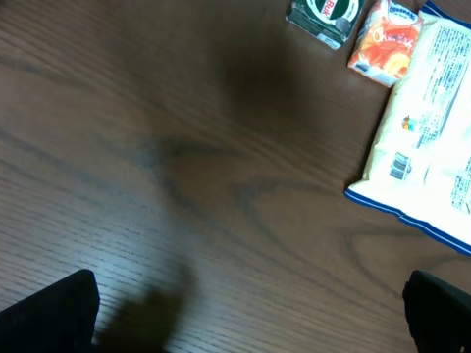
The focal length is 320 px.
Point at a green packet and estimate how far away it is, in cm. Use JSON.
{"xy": [326, 18], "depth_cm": 29.0}
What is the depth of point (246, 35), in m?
0.298
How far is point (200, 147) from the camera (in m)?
0.281
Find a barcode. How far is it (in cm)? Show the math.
Position in the image: (399, 171)
Endpoints: (396, 178), (404, 156)
Span in the image = √((404 − 396)² + (178 − 156)²) = 23 px
Physical span ≈ 2.2 cm
Distance = focal length × physical span / span in the image = 320 × 2.2 / 23 = 30.6 cm
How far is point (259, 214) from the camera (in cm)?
29.1
